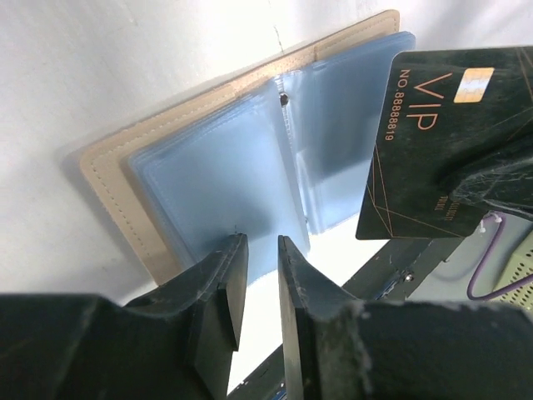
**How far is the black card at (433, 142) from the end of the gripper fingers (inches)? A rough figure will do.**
roughly 3 in

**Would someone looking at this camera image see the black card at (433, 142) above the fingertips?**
yes

